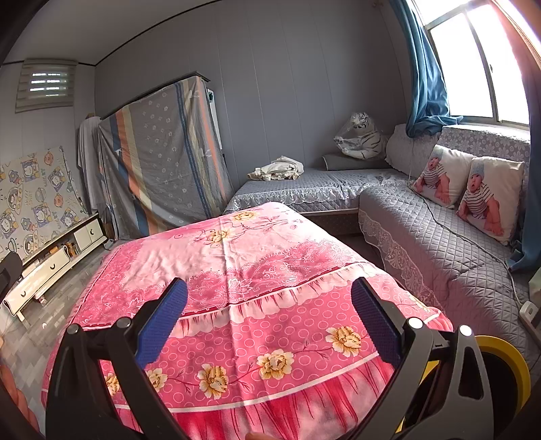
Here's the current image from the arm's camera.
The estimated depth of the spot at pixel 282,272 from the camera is 40.6cm.
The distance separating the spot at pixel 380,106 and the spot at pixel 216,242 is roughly 242.6cm.
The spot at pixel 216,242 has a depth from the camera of 57.3cm.
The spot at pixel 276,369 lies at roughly 19.8cm from the camera.
